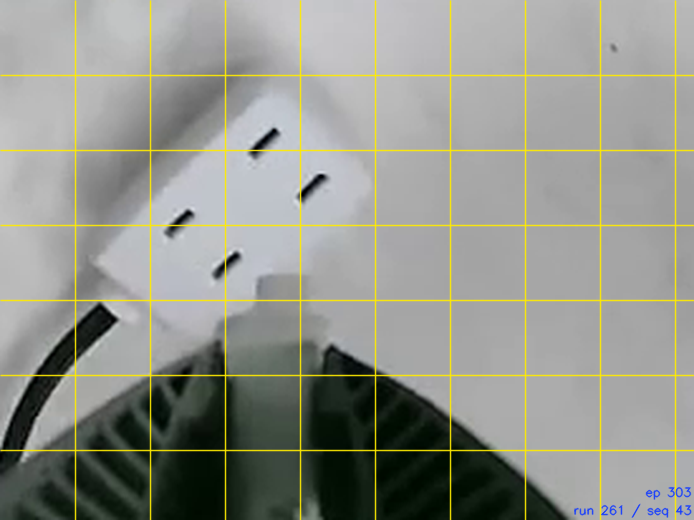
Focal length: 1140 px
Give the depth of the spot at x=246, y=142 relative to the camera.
8.0 inches
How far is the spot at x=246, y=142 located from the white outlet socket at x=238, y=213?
0.5 inches
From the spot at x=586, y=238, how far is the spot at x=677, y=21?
1.9 inches
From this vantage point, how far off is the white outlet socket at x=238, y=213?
8.2 inches
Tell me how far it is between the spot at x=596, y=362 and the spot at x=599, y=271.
0.8 inches
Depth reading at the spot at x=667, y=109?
9.1 inches
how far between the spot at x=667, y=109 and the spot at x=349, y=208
2.7 inches
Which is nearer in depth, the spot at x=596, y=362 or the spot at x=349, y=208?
the spot at x=349, y=208
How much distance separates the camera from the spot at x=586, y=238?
9.4 inches
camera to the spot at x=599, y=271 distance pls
9.5 inches
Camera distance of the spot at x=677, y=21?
8.8 inches
